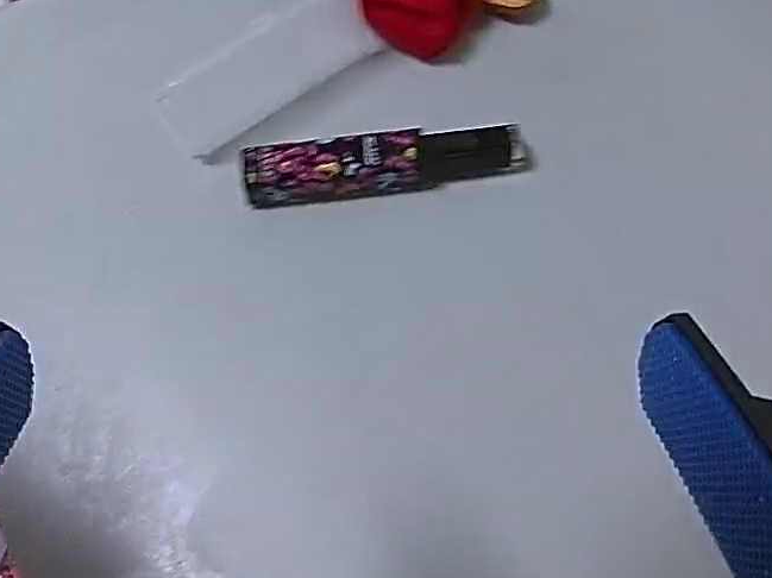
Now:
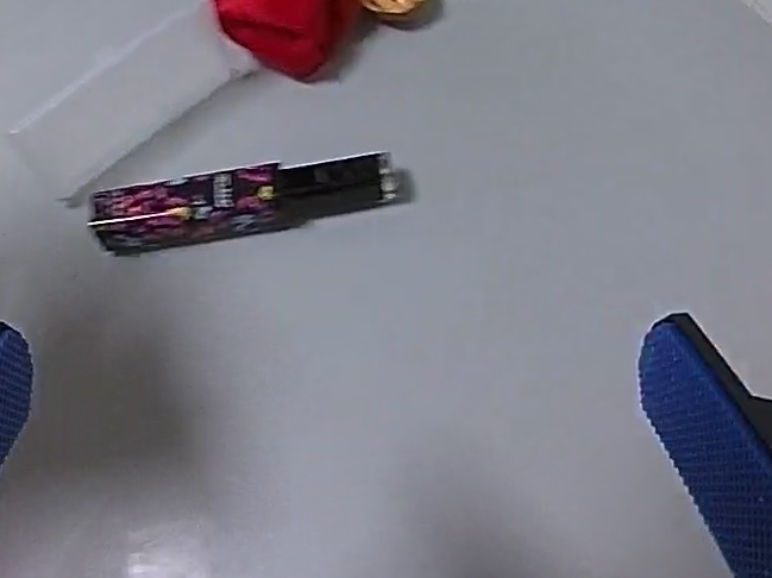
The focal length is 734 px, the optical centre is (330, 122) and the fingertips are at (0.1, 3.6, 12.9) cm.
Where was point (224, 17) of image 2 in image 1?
out of view
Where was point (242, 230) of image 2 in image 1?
[384, 188]
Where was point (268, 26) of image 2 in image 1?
[407, 8]
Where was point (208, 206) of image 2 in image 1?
[357, 163]
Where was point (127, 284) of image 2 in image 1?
[265, 238]
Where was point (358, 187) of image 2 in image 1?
[490, 154]
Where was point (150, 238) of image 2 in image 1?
[297, 192]
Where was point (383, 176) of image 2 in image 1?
[512, 145]
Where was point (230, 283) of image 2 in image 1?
[368, 239]
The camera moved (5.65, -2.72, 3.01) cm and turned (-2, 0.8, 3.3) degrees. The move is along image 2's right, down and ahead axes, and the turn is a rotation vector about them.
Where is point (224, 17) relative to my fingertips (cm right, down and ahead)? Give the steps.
Match in image 1: out of view, so can't triangulate
Estimated depth ~ 32.8 cm
Right of the camera = (x - centre x) * depth / focal length = (224 - 330) * 32.8 / 734 = -4.7 cm
Down from the camera = (y - centre y) * depth / focal length = (17 - 122) * 32.8 / 734 = -4.7 cm
Offset = (right, down, depth) - fingertips = (-4.7, -4.7, 32.8) - (0.1, 3.6, 12.9) = (-4.8, -8.3, 19.9) cm
Is that point where the fingertips would close? no
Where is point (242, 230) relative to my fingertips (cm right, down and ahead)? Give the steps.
Match in image 1: (384, 188)
Lens distortion: small
Without the rotation = (384, 188) rotated by (2, -0.8, -3.3) degrees = (377, 159)
Parallax in x = 377 - 242 = 135 px
Pixels from centre = 377 - 330 = 47 px
Depth = (focal length * move right - pixels from centre * move ahead) / parallax = (734 * 5.65 - 47 * 3.01) / 135 = (4147.1 - 141.47) / 135 = 4005.63 / 135 = 29.7 cm
Right of the camera = (x - centre x) * depth / focal length = (242 - 330) * 29.7 / 734 = -3.6 cm
Down from the camera = (y - centre y) * depth / focal length = (230 - 122) * 29.7 / 734 = 4.4 cm
Offset = (right, down, depth) - fingertips = (-3.6, 4.4, 29.7) - (0.1, 3.6, 12.9) = (-3.7, 0.8, 16.8) cm
Is that point where the fingertips would close? no
